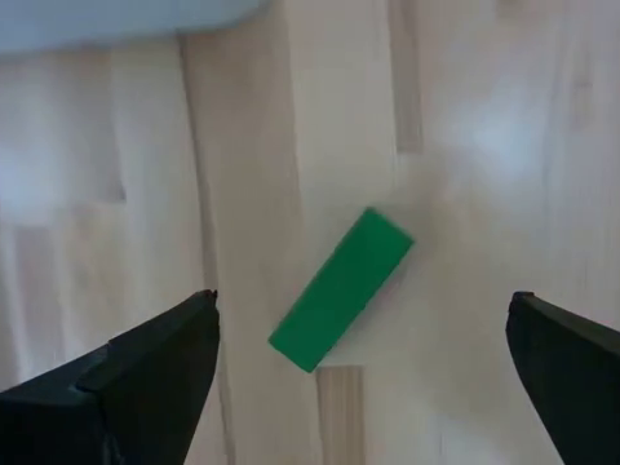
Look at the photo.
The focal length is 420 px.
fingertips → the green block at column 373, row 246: 7 centimeters.
